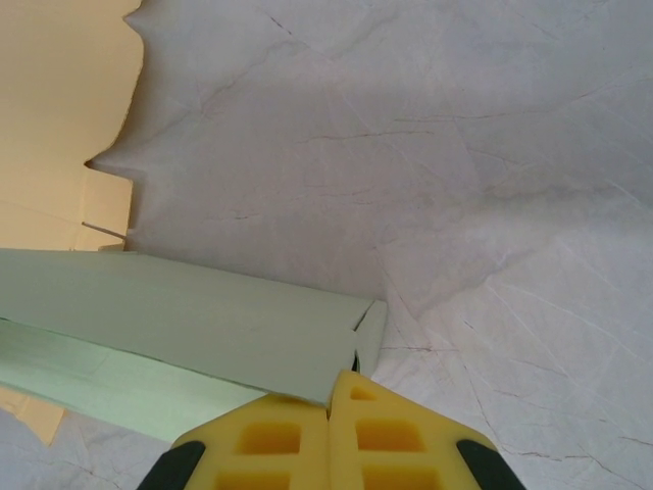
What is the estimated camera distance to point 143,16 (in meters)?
0.260

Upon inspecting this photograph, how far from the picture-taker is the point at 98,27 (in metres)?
0.269

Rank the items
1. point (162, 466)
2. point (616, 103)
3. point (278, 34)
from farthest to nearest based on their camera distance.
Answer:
point (278, 34) → point (616, 103) → point (162, 466)

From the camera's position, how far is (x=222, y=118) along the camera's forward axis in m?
0.241

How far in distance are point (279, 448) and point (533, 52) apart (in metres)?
0.207

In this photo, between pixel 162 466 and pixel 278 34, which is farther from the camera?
pixel 278 34

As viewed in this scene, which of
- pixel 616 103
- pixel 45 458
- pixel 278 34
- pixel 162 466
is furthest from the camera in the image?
pixel 45 458

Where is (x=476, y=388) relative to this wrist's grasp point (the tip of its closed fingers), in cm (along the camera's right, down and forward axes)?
(7.4, 3.4, 10.1)

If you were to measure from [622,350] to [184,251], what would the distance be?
0.765 feet

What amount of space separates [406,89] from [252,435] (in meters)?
0.188

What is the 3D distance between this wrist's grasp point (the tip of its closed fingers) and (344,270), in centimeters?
12.5

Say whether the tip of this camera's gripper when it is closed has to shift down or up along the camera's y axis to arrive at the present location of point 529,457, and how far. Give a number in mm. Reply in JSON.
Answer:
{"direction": "down", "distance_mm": 64}

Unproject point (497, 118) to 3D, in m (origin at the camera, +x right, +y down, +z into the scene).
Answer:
(0.086, -0.062, 0.194)

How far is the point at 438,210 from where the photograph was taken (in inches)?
7.94

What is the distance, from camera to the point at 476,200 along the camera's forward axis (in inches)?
7.72

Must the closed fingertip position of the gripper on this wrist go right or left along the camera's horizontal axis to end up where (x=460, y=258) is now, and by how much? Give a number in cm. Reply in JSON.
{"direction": "right", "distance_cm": 6.7}

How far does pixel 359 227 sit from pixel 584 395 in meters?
0.130

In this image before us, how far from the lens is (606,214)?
17.9 cm

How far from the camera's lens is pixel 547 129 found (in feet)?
0.616

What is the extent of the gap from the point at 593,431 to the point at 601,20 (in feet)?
0.612

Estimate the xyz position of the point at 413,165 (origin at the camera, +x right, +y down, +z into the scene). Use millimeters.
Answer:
(47, -41, 206)

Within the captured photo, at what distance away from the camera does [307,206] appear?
0.730 feet

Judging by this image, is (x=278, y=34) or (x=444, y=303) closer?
(x=444, y=303)

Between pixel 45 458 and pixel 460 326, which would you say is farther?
pixel 45 458

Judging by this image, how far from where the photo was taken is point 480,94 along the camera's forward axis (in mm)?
197

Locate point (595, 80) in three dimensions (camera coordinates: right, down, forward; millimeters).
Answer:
(126, -76, 182)

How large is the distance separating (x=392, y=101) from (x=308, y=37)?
6.3 cm
